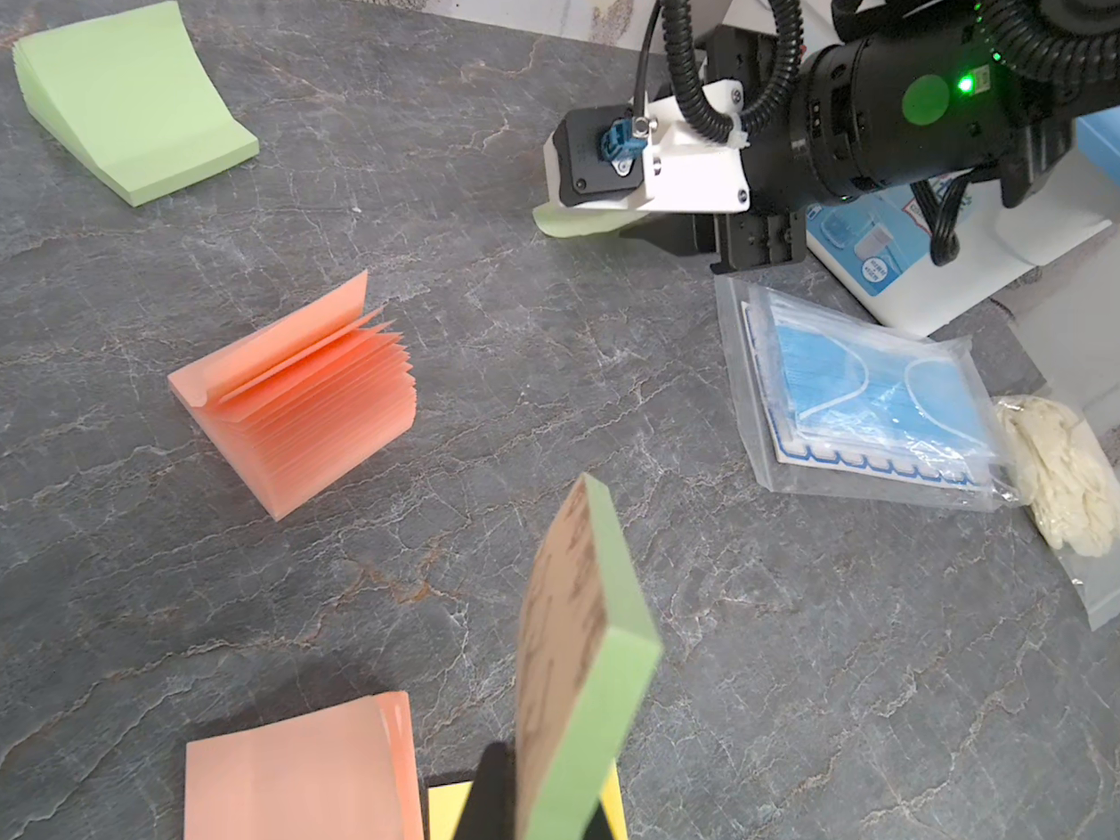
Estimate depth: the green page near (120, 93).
29.6 centimeters
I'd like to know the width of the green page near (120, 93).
7.8 centimeters
